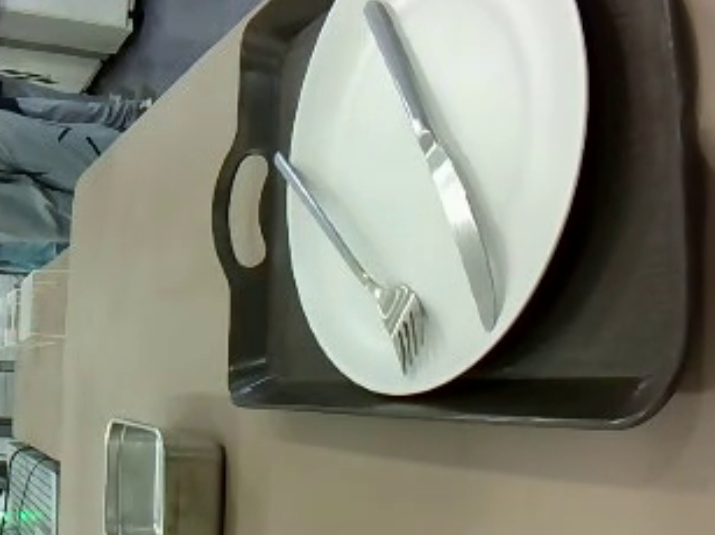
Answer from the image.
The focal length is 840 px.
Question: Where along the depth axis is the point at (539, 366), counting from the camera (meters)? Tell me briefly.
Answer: Looks like 0.37 m.

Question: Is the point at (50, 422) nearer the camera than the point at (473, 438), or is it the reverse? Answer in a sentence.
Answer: The point at (473, 438) is nearer the lens.

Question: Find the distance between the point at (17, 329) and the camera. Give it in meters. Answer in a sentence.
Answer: Its depth is about 2.42 m.

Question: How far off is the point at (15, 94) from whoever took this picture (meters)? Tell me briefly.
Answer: Around 3.96 m.

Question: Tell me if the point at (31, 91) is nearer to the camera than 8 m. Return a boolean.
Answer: true

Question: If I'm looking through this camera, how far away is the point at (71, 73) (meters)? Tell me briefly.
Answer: 4.45 m or so.

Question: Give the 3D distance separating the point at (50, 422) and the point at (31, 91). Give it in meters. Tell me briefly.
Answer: approx 2.45 m

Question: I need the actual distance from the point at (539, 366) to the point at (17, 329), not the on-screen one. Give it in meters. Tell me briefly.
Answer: approx 2.34 m

